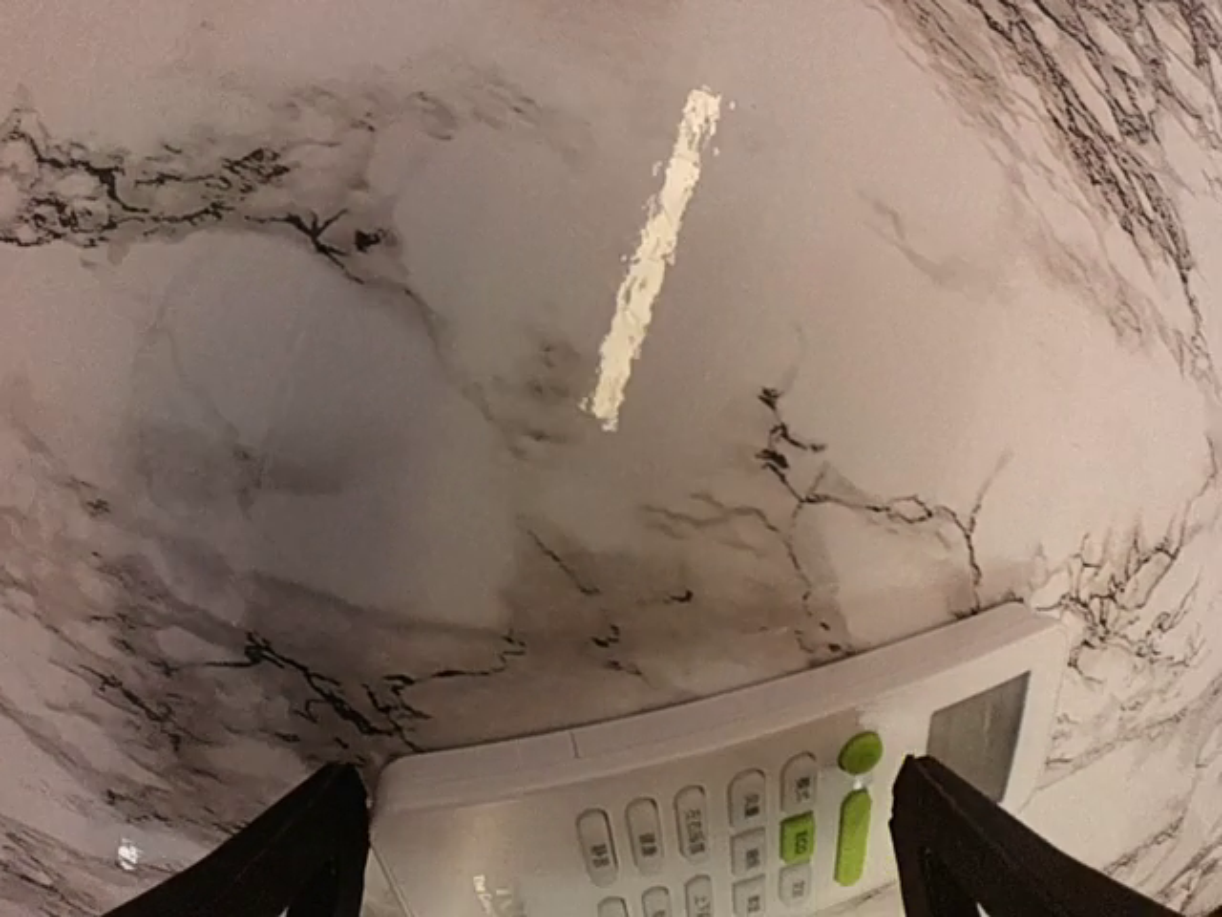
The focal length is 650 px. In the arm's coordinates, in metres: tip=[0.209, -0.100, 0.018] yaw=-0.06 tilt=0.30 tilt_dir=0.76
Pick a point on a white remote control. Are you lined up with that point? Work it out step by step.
White remote control: pixel (739, 803)
Going straight down, the gripper lands at: (629, 807)
Error right in the picture ~ 0.018 m
Error up in the picture ~ -0.002 m
Picture right, in the arm's axes = (cos(yaw), sin(yaw)) = (cos(-0.06), sin(-0.06)) = (0.998, -0.060)
Picture up, in the arm's axes = (-sin(yaw), cos(yaw)) = (0.060, 0.998)
Move = error right * picture right + error up * picture up = 0.018 * (0.998, -0.060) + (-0.002) * (0.060, 0.998) = (0.018, -0.003) m
New position = tip + move = (0.209, -0.100) + (0.018, -0.003) = (0.227, -0.103) m
Distance to move = sqrt(0.018**2 + (-0.003)**2) = 0.018 m
Lined up (within 0.02 m)? 0.018 < 0.02, so yes
